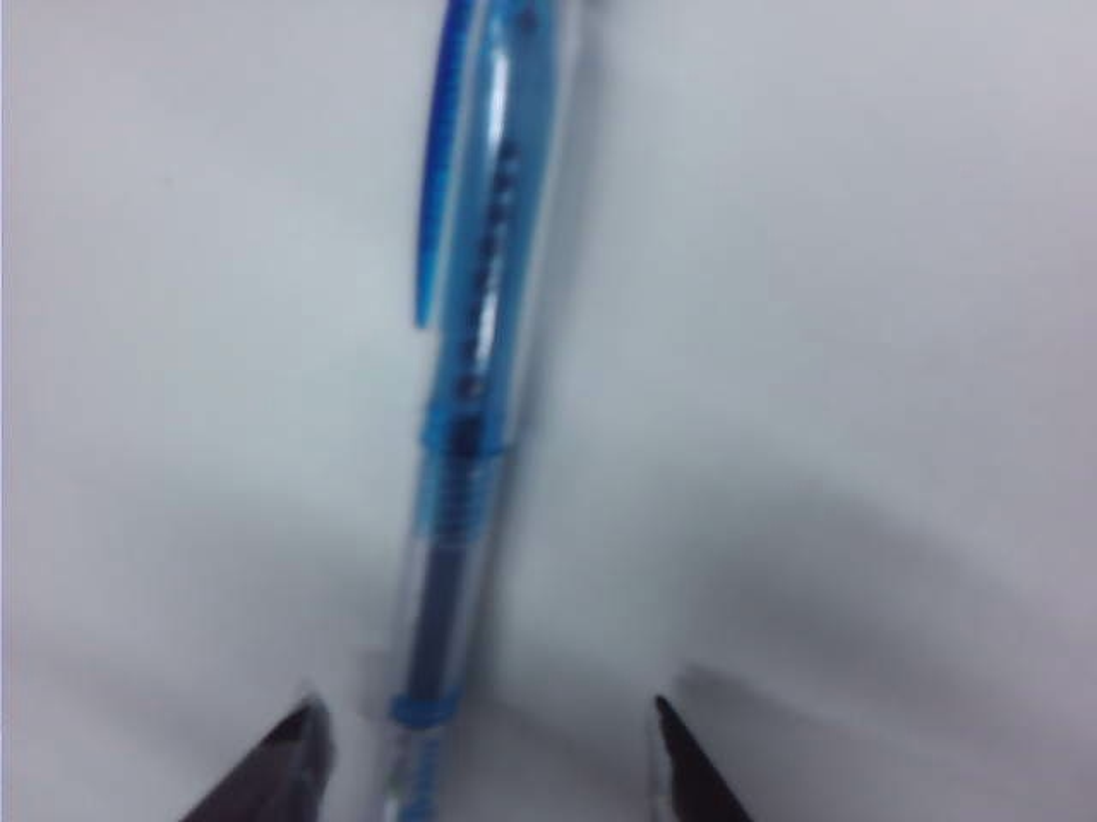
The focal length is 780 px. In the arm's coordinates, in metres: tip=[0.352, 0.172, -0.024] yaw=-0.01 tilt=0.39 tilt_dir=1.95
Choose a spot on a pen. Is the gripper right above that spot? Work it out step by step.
Pen: pixel (492, 112)
Where the gripper would land: (518, 640)
Gap right in the image ≈ 0.000 m
Gap up in the image ≈ 0.070 m
Image right, in the arm's axes = (cos(yaw), sin(yaw)) = (cos(-0.01), sin(-0.01)) = (1.000, -0.010)
Image up, in the arm's axes = (-sin(yaw), cos(yaw)) = (0.010, 1.000)
Move = gap right × image right + gap up × image up = 0.000 × (1.000, -0.010) + 0.070 × (0.010, 1.000) = (0.001, 0.070) m
Goal = tip + move = (0.352, 0.172) + (0.001, 0.070) = (0.353, 0.242) m
Distance to move = √(0.001² + 0.070²) = 0.070 m
Lined up (within 0.02 m)? 0.070 ≥ 0.02, so no
